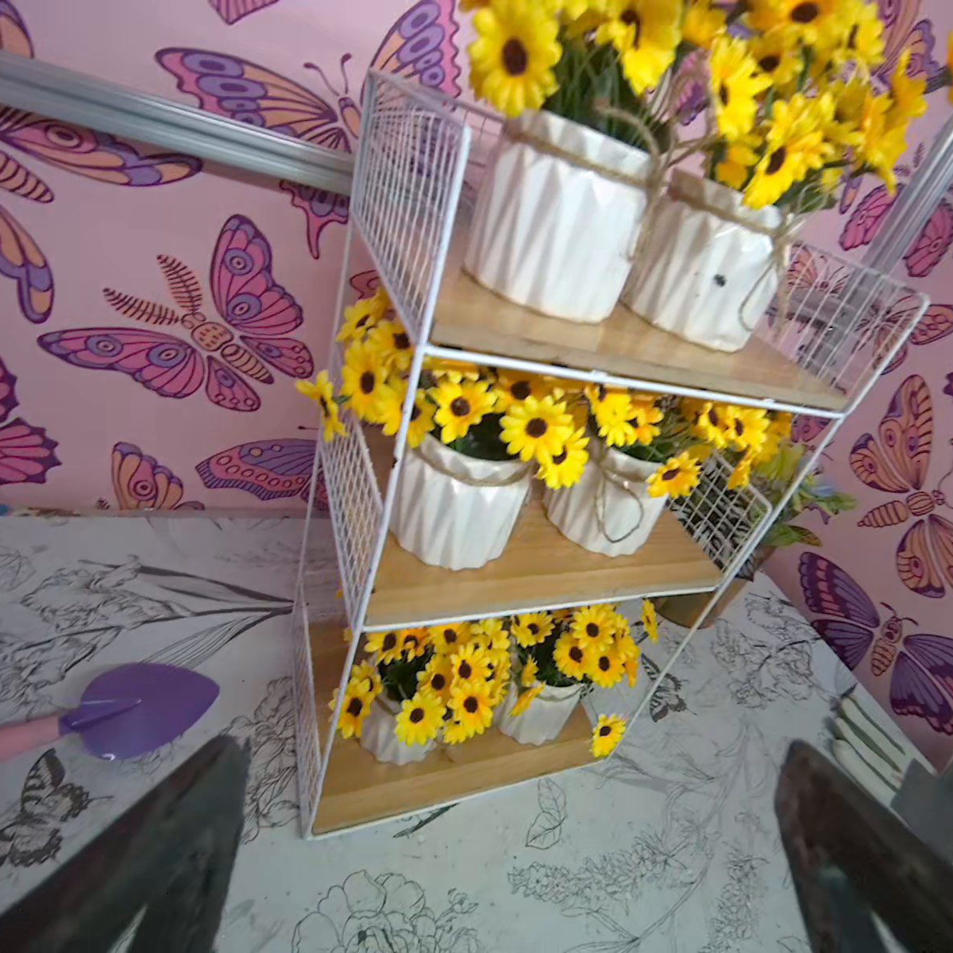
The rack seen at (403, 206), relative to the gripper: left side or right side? left
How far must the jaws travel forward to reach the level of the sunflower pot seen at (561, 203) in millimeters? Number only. 213
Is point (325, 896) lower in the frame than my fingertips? yes
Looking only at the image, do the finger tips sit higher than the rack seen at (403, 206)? no
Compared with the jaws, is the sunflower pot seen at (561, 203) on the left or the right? right
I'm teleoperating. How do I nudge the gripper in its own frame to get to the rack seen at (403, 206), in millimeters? 53 left, 76 up, 223 forward
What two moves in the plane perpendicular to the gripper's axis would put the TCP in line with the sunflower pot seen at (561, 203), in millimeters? 23 right, 78 up
